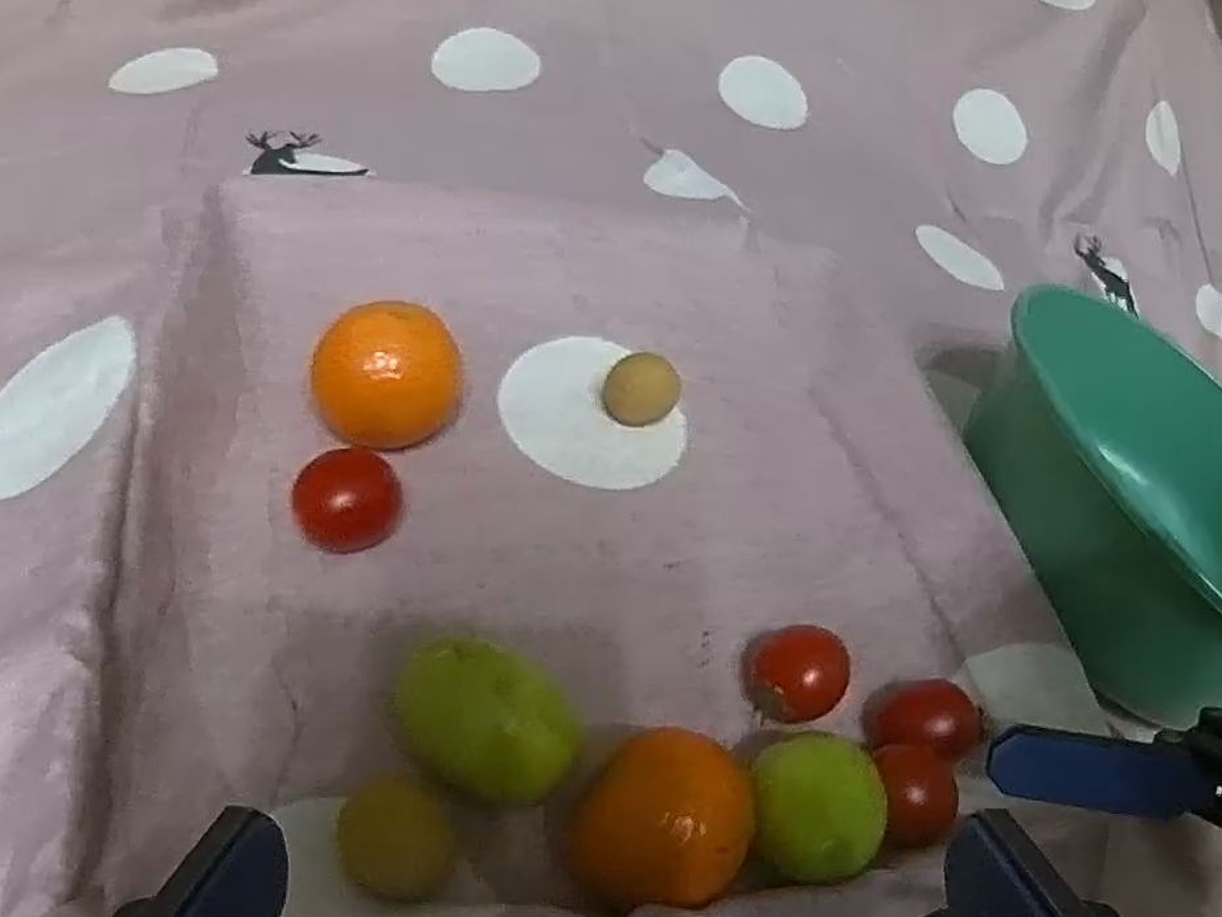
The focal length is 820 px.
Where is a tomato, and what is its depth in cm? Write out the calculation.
Location: (347, 496)
Endpoints: (295, 517), (398, 482)
Apparent span = sqrt((398 - 295)^2 + (517 - 482)^2) = 109 px
Physical span ≈ 3.0 cm
Distance = focal length * physical span / apparent span = 820 * 3.0 / 109 = 22.6 cm
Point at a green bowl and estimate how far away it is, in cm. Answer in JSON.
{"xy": [1148, 598], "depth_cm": 22.0}
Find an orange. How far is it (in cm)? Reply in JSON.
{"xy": [384, 377], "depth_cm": 22.5}
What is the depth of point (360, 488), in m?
0.21
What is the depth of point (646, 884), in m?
0.16
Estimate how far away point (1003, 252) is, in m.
0.51
